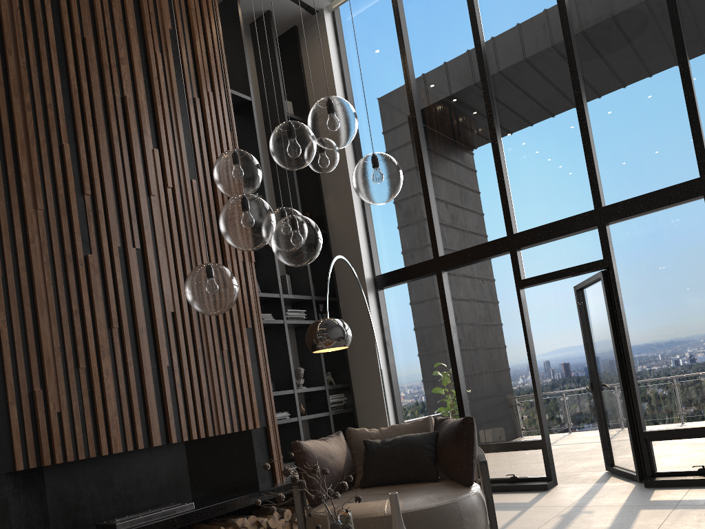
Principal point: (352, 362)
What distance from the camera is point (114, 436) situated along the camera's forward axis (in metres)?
4.49

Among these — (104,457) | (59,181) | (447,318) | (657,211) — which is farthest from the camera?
(447,318)

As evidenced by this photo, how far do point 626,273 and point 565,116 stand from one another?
1615 millimetres

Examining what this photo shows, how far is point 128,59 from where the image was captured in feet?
16.9

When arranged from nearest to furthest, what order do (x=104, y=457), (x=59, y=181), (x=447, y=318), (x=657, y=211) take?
(x=59, y=181) < (x=104, y=457) < (x=657, y=211) < (x=447, y=318)

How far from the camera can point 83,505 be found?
15.4 ft

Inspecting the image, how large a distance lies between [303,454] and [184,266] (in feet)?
6.62

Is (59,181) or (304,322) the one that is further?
(304,322)

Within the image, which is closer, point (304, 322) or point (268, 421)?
point (268, 421)

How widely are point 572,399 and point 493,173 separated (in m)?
5.43

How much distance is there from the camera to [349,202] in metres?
7.01

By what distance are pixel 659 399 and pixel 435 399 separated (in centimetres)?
227

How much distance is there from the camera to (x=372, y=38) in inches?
277

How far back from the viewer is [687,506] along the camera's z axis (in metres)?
4.38

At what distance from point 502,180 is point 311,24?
3.23m

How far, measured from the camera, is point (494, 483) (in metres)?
6.20

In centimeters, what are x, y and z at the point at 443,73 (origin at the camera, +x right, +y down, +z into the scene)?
(98, -312, 650)

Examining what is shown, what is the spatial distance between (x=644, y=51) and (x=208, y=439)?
205 inches

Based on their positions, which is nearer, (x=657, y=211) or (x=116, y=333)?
(x=116, y=333)

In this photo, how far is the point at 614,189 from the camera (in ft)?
18.0

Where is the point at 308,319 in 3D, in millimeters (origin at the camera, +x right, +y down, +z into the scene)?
(-495, -484, 6828)

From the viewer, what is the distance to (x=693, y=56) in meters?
5.07

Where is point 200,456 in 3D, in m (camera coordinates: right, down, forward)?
(-1.40, 0.86, 5.52)
